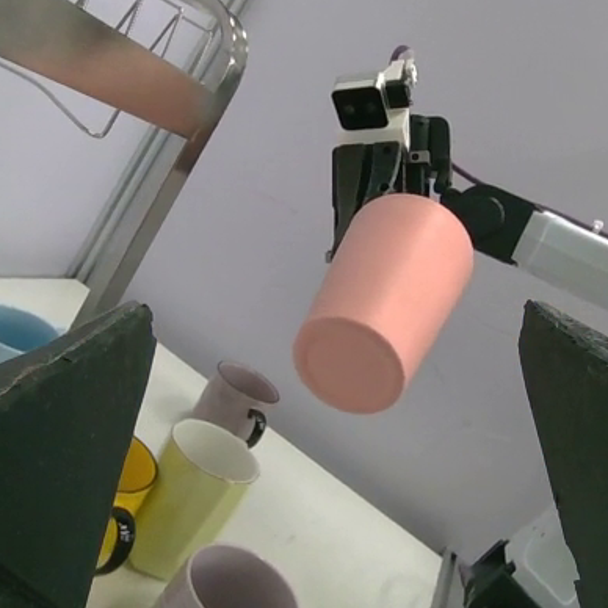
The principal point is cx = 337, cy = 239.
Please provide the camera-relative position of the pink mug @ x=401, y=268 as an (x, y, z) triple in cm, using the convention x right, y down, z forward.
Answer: (3.5, 1.6, 33.2)
